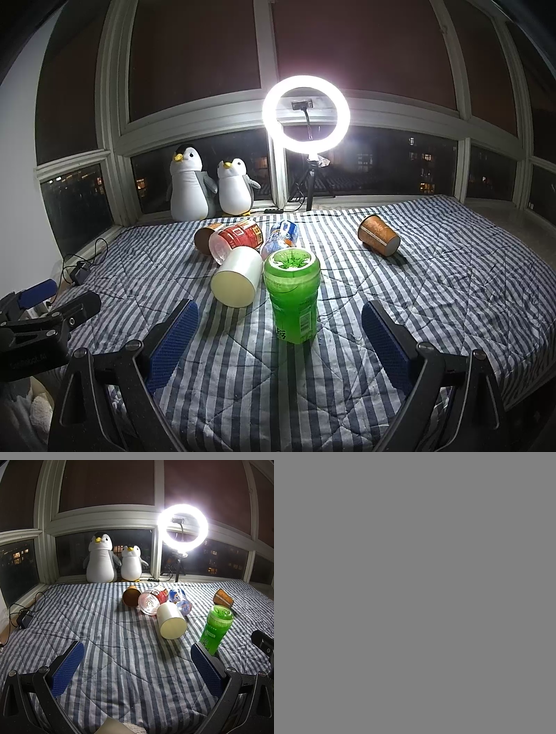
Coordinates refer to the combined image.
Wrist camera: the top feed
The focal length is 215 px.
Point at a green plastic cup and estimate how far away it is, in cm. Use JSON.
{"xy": [293, 295], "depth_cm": 22.9}
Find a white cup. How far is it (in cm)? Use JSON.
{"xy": [238, 276], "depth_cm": 31.8}
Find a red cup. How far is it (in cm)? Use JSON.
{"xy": [236, 238], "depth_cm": 42.4}
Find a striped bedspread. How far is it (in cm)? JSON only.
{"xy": [434, 295], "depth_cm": 30.2}
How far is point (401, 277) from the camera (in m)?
0.359
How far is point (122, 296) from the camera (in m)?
0.367
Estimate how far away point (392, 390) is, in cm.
18.1
